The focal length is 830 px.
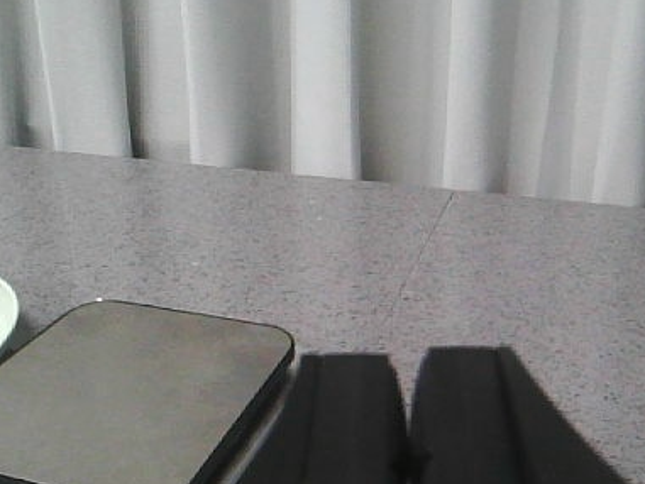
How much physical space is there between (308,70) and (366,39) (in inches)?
2.40

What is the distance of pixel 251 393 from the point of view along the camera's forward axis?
1.332 ft

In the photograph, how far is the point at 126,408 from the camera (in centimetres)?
40.1

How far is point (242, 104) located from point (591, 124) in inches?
13.02

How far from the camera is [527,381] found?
97mm

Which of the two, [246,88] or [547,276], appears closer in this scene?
[547,276]

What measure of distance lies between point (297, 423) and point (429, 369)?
0.066ft

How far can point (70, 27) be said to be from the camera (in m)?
0.827

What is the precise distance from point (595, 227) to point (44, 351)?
1.395ft

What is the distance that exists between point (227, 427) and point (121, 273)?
0.827ft

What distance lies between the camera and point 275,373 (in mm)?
422

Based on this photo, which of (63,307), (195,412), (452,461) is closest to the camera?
(452,461)

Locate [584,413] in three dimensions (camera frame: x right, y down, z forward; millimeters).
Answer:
(140, 91, 443)

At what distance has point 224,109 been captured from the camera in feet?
2.633

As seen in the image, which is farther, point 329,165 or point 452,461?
point 329,165

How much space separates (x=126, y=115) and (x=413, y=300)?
16.81 inches

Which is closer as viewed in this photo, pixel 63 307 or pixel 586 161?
pixel 63 307

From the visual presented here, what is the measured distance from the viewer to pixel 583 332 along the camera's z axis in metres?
0.515

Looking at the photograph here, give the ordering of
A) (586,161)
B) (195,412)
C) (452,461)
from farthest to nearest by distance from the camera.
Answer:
(586,161) → (195,412) → (452,461)

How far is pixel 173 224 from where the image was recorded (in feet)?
2.245

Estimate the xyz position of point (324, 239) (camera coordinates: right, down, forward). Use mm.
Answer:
(1, -2, 651)

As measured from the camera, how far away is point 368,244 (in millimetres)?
643

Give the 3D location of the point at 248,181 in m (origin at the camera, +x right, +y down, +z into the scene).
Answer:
(-0.068, -0.055, 0.769)
